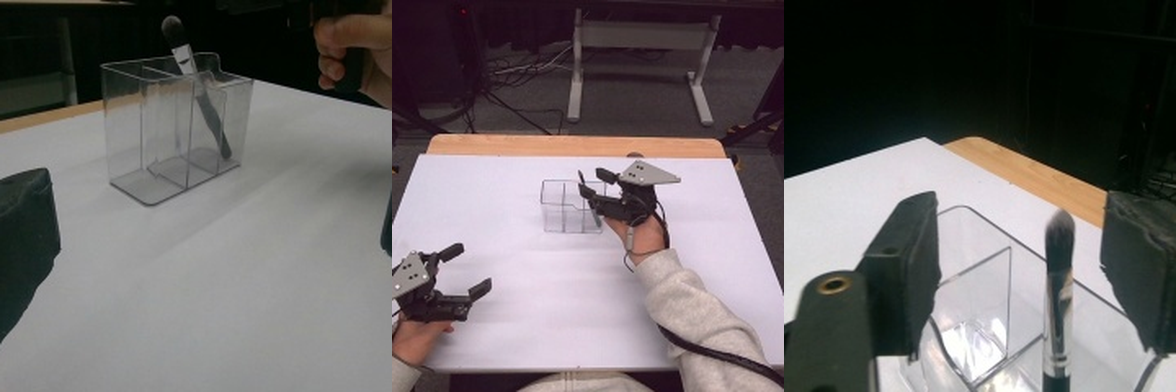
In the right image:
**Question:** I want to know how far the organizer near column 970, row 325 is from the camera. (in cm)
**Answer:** ~20.8 centimeters.

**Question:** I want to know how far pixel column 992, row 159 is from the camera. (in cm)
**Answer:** ~54.7 centimeters.

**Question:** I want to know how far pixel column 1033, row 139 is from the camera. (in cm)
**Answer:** ~184.8 centimeters.

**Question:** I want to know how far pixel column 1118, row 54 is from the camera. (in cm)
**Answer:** ~141.3 centimeters.

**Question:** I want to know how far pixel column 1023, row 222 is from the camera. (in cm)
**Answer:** ~37.5 centimeters.

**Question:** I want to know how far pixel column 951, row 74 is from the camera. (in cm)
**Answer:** ~89.5 centimeters.

